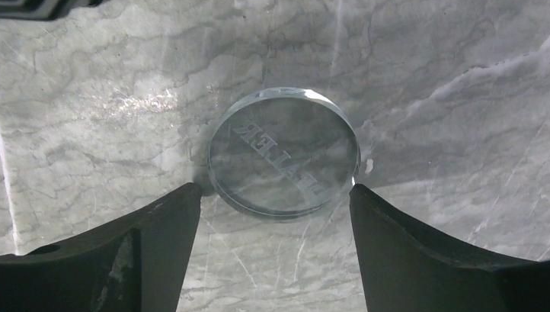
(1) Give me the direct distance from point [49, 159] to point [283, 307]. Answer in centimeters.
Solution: Approx. 15.2 centimeters.
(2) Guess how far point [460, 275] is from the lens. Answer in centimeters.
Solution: Approx. 5.3 centimeters.
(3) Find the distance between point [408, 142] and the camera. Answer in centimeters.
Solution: Approx. 14.1 centimeters.
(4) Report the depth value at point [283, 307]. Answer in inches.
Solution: Approx. 8.1 inches.
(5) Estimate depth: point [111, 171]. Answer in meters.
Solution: Approx. 0.148 meters.
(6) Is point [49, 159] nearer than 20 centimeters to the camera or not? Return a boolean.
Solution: True
